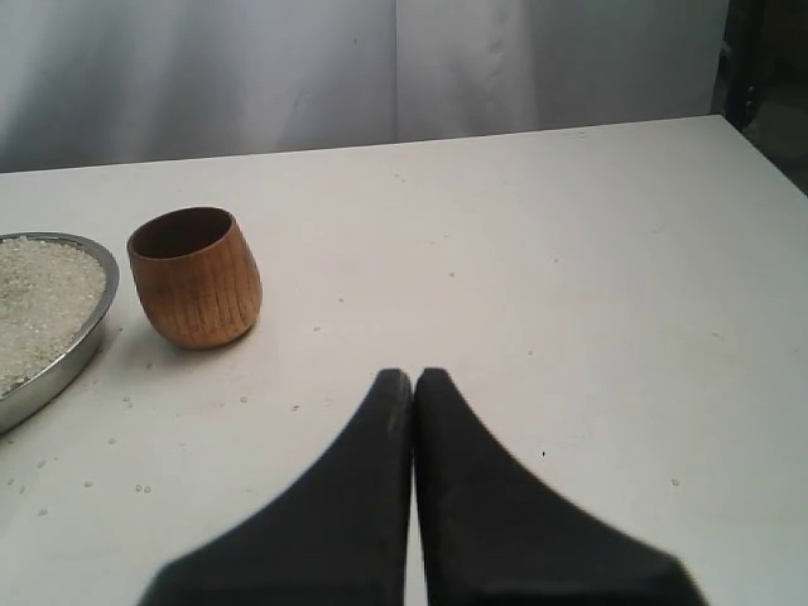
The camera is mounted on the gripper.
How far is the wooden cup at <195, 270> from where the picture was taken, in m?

0.373

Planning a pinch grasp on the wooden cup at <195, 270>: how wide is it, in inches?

2.9

